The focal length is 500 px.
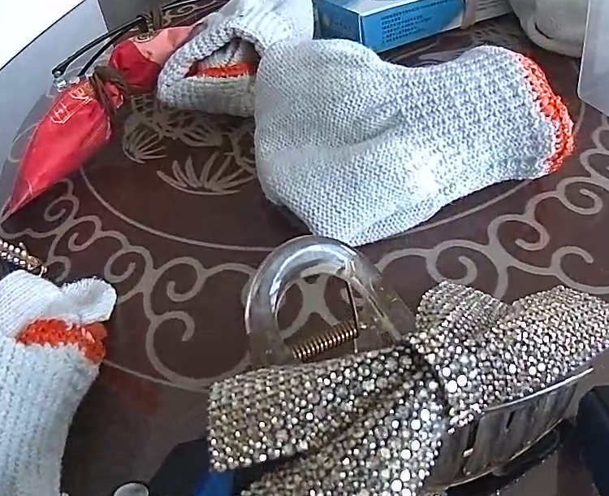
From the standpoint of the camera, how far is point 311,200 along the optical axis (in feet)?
0.46

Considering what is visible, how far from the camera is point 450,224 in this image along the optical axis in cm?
15.6

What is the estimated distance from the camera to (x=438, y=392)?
7.4 cm

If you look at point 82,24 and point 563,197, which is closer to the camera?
point 563,197

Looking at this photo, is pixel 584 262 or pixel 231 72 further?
pixel 231 72

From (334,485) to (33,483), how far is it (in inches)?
3.29

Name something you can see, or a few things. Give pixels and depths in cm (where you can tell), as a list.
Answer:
- clear hair clip (409,421)
- blue box (401,10): 21.1 cm

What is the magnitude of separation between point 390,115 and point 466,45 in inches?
4.78

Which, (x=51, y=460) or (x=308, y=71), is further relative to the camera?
(x=308, y=71)

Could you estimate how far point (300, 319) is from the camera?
14.4 cm

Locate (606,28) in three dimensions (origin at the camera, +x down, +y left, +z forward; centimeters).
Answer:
(-8.6, -10.9, 15.1)

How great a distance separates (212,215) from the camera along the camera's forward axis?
0.18 metres

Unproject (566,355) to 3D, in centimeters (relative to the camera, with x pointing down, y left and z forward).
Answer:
(2.0, -4.8, 8.2)

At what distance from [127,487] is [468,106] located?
0.419 feet

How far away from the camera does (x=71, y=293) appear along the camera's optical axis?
0.14m

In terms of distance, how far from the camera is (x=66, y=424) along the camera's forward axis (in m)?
0.12

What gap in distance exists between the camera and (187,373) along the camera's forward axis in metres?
0.14

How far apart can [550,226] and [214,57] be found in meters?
0.15
